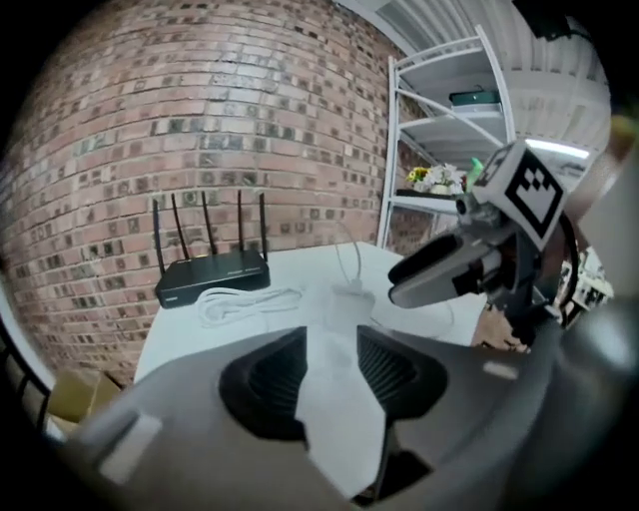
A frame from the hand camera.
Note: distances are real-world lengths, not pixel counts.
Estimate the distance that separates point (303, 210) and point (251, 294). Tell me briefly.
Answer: Roughly 41.2 cm.
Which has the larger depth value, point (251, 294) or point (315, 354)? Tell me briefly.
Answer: Point (251, 294), by depth.
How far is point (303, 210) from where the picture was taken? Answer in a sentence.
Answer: The camera is 57.6 cm from point (303, 210).
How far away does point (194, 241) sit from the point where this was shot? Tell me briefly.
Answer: Roughly 40.0 cm.
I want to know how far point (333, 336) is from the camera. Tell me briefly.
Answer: Estimated at 19.3 cm.
